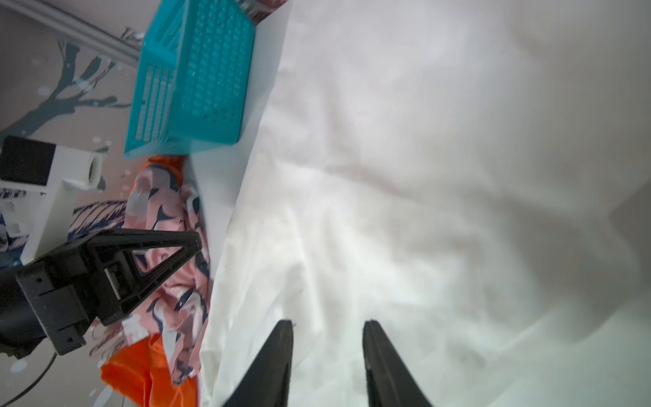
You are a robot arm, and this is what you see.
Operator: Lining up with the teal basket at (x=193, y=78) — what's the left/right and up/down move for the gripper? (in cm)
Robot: left by 17.7 cm and up by 8.9 cm
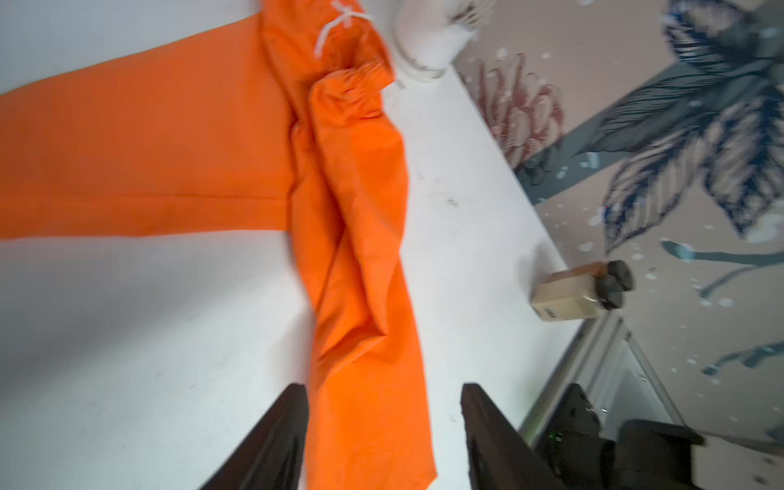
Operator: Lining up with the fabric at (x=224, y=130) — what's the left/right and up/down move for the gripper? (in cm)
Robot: left by 16.5 cm and up by 5.6 cm
